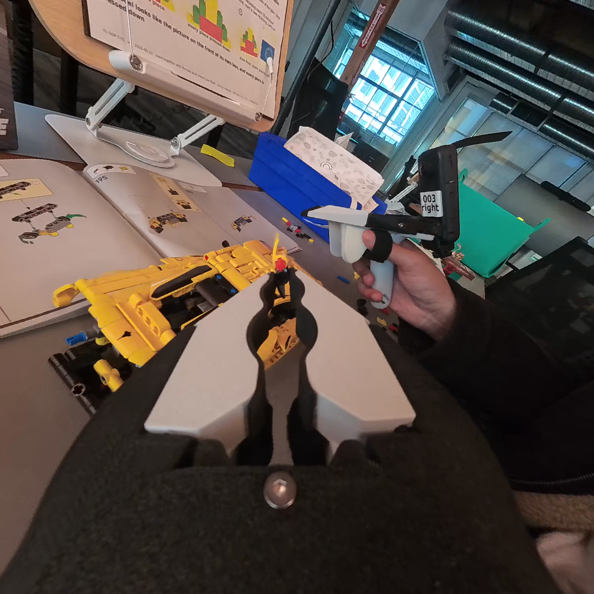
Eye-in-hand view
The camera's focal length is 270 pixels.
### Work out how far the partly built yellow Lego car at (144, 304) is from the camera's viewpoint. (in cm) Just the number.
16.1

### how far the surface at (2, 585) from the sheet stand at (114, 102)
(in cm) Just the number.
46.2

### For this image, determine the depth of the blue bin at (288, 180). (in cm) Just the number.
58.1

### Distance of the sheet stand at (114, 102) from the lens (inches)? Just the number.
13.5

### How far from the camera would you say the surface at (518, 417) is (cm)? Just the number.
35.7

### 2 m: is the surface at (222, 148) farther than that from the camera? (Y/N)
Y

